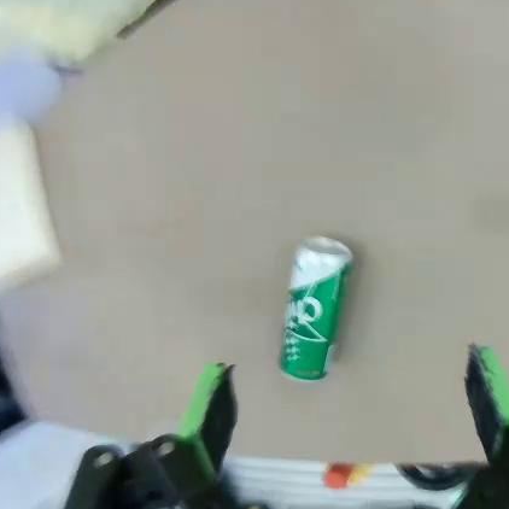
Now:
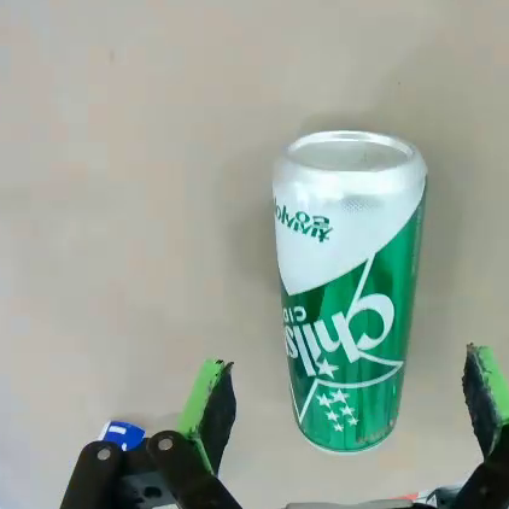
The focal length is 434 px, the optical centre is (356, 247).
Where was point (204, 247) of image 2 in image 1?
[264, 268]
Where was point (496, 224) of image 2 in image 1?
[386, 294]
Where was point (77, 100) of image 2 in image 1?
[230, 188]
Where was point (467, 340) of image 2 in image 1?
[368, 351]
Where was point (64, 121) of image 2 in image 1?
[222, 193]
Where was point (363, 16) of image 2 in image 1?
[346, 193]
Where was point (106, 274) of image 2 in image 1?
[216, 266]
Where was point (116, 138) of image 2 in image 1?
[243, 210]
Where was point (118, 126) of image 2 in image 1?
[245, 205]
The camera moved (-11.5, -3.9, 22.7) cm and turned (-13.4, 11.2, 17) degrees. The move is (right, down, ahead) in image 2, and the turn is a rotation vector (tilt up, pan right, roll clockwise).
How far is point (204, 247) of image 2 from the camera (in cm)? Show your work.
In image 1: (264, 268)
Lens distortion: too large to triangulate
Estimated depth ~ 19.5 cm
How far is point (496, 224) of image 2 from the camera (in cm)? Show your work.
In image 1: (386, 294)
Lens distortion: small
Corrected for the turn = (386, 294) rotated by (13.4, -11.2, -17) degrees = (299, 195)
Parallax in x = 299 - 496 = -197 px
Pixels from centre = 299 - 356 = -57 px
Depth = (focal length * move right - pixels from centre * move ahead) / parallax = (434 * (-11.5) - (-57) * 22.7) / (-197) = (-4991 - (-1293.9)) / (-197) = -3697.1 / (-197) = 18.8 cm
